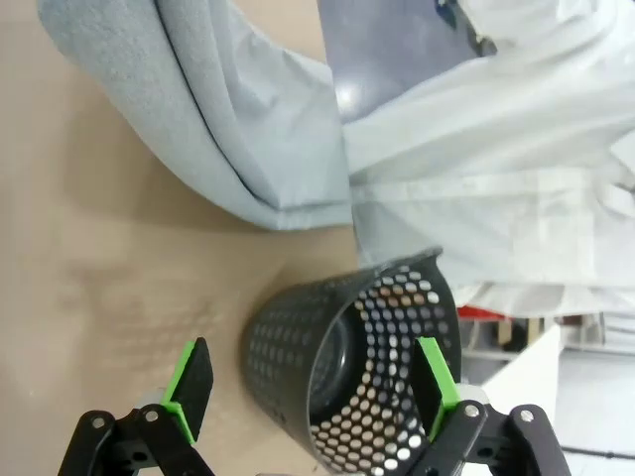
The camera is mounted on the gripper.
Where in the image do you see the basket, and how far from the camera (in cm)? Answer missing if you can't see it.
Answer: <348, 367>, 54.6 centimetres
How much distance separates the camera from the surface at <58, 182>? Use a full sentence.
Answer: Relative to the camera, the surface at <58, 182> sits at a depth of 33.4 centimetres.
